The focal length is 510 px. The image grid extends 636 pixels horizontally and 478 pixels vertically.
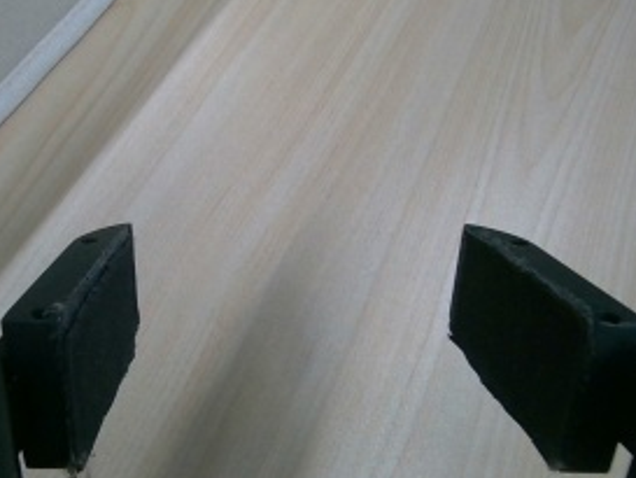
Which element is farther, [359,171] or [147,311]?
[359,171]

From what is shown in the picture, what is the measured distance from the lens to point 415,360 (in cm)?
16.7

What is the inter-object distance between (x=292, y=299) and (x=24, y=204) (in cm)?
9.2

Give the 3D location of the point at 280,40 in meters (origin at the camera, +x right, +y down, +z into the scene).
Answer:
(-0.015, -0.080, 0.201)

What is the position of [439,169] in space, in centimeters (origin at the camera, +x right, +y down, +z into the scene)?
(4.5, -2.6, 19.6)

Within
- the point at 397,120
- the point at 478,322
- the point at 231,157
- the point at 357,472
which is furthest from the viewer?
the point at 397,120

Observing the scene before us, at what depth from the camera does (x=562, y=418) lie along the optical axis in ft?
0.25

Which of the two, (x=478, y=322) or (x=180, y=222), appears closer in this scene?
(x=478, y=322)

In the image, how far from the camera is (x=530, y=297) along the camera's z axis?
3.35 inches

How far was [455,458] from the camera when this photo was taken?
0.16 metres

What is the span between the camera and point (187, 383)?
147 mm

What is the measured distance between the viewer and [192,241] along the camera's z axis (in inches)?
6.40

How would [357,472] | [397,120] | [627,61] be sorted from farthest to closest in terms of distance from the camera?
[627,61] > [397,120] > [357,472]

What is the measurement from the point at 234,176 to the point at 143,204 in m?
0.03

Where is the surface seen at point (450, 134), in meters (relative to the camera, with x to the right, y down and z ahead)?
(0.051, -0.041, 0.204)

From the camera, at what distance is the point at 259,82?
19.1 cm

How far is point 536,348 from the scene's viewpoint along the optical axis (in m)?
0.08

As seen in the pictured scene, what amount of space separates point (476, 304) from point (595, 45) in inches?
7.75

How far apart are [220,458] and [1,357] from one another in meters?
0.09

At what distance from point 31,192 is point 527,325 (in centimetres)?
14.7

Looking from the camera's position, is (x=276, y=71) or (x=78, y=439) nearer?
(x=78, y=439)

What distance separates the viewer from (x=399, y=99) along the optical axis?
0.20m

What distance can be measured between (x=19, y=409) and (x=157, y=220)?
0.10 m
